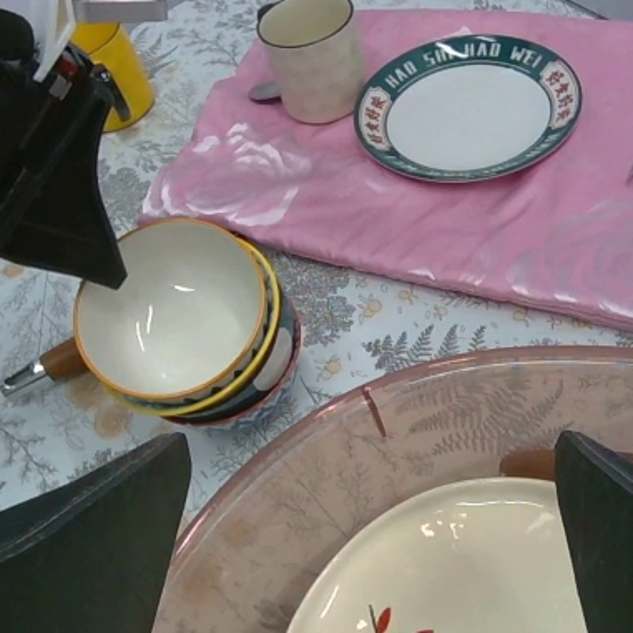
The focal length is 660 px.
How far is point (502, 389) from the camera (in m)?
0.280
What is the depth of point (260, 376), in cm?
38.2
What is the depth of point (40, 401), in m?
0.505
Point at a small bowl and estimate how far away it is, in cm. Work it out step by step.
Location: (163, 336)
Edge pixels: (81, 354), (259, 265)
Size in the image = √((259 - 81)² + (354 - 265)²) = 199 px
Physical size ≈ 11.3 cm
Depth = focal length · physical size / size in the image = 660 · 11.3 / 199 = 37.5 cm
